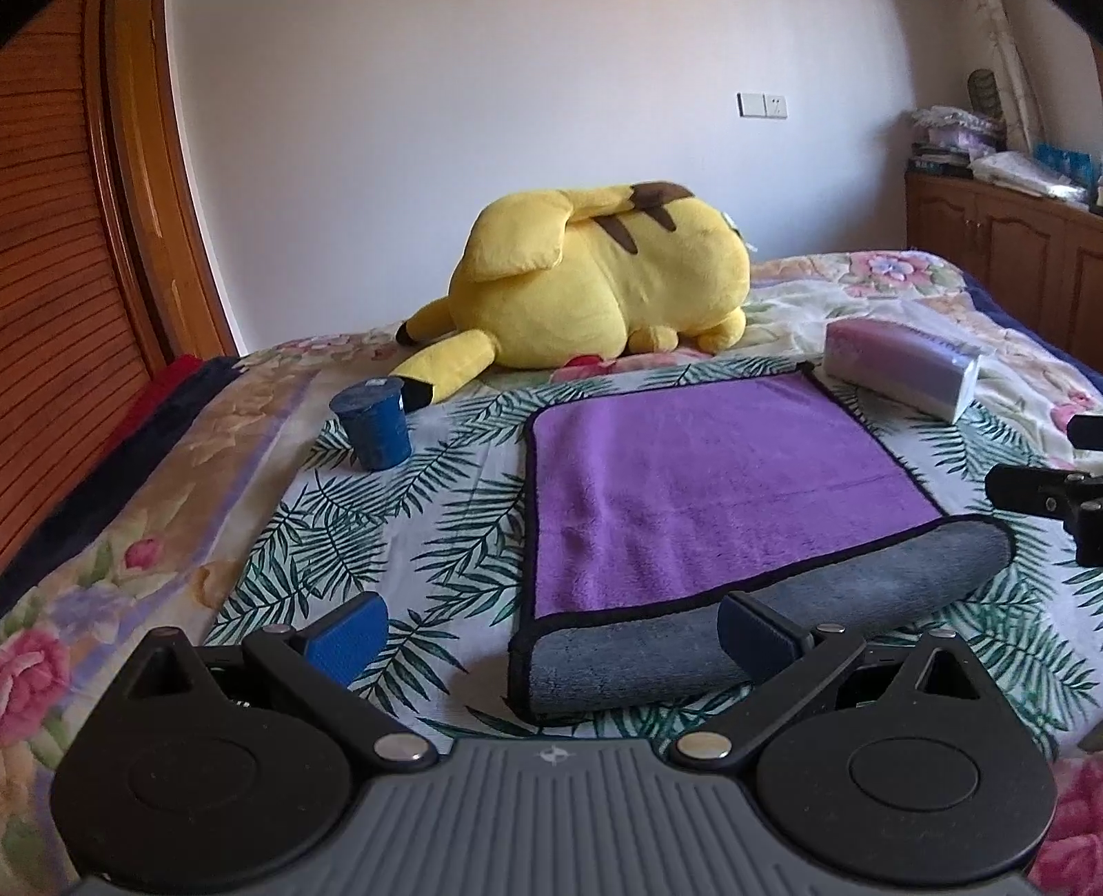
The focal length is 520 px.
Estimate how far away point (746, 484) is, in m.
0.337
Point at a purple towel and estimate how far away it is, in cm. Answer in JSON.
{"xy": [704, 483], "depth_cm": 34.6}
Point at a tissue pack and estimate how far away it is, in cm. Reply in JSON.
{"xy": [904, 366], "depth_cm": 38.9}
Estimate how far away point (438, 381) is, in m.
0.534
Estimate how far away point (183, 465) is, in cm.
47.8
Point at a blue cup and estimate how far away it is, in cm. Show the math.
Location: (373, 428)
Endpoints: (347, 439), (405, 410)
Size in the image = √((405 - 347)² + (439 - 410)²) = 65 px
Physical size ≈ 5.6 cm
Distance = focal length · physical size / size in the image = 520 · 5.6 / 65 = 44.8 cm
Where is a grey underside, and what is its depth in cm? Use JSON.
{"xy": [678, 655], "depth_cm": 22.1}
